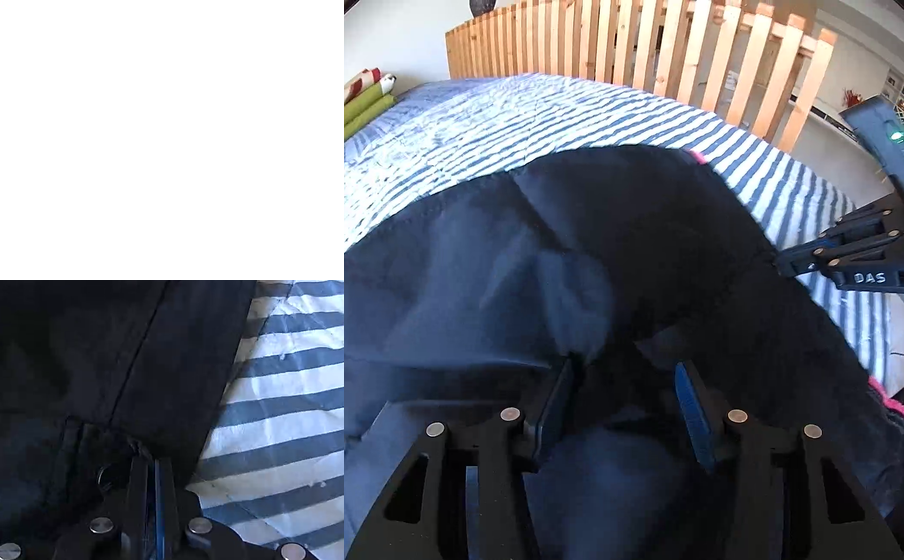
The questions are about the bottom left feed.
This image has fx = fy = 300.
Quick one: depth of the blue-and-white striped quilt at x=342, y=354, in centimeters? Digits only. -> 13.2
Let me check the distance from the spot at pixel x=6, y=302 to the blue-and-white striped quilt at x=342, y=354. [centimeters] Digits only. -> 17.1
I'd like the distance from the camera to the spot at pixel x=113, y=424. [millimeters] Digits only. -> 126
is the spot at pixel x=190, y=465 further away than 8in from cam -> no
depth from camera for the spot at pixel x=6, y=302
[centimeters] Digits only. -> 12.0
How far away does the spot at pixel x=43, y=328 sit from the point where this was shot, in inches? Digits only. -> 5.0
